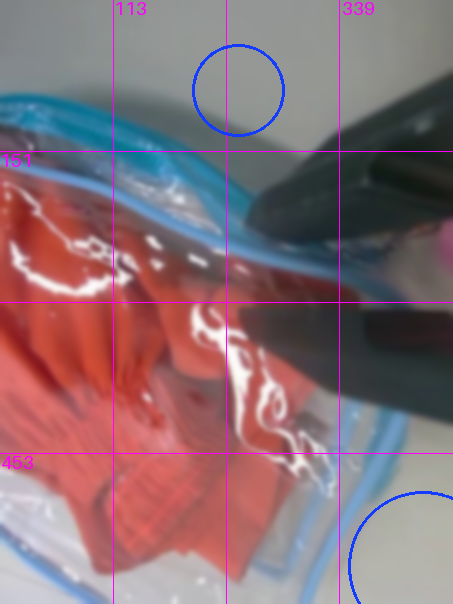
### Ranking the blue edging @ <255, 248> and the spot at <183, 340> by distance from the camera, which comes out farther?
The spot at <183, 340>

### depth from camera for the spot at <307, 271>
8.5 centimeters

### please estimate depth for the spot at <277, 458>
13.6 centimeters

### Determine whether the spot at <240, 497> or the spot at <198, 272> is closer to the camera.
The spot at <198, 272>

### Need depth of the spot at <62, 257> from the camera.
12.4 centimeters

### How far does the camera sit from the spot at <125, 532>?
15.0 centimeters

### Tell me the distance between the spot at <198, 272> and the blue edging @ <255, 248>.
3.2 centimeters

